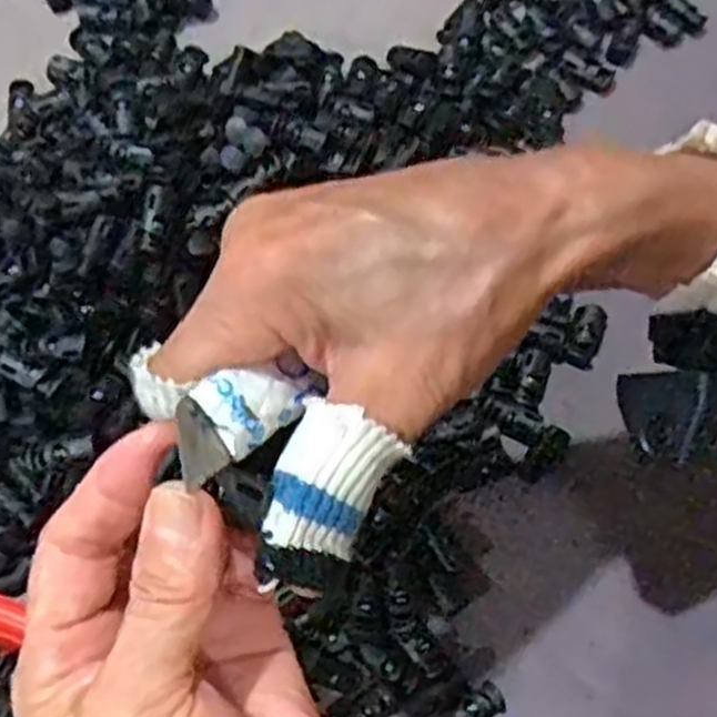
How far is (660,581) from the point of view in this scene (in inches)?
14.54

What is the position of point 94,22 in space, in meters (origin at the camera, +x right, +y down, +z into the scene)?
(-0.135, -0.169, 0.468)

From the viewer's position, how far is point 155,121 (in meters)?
0.406

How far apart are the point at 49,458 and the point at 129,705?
18.8cm

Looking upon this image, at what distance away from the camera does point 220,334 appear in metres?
0.204

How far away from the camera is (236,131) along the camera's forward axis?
0.399 meters

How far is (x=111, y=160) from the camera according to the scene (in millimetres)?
390

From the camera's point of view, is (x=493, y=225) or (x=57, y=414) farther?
(x=57, y=414)

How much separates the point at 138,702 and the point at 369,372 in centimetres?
8.7

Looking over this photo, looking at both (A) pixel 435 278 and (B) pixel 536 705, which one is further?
(B) pixel 536 705

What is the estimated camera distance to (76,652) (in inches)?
7.96

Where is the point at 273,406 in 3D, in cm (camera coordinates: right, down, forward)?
(-2.1, 1.2, 21.2)

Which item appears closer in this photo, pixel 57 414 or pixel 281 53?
pixel 57 414

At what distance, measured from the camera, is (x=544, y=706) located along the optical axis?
34.6cm

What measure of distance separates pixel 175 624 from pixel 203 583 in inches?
0.43

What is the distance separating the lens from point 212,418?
20.1cm

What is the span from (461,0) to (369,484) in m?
0.352

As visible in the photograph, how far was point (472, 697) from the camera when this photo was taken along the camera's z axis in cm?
34.3

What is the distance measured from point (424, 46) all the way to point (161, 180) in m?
0.166

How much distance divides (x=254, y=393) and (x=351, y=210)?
0.048 metres

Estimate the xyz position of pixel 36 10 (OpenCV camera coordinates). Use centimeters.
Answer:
(-16.8, -17.8, 47.5)

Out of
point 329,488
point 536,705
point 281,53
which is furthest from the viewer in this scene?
point 281,53

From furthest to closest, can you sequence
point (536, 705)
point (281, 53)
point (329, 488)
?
point (281, 53), point (536, 705), point (329, 488)
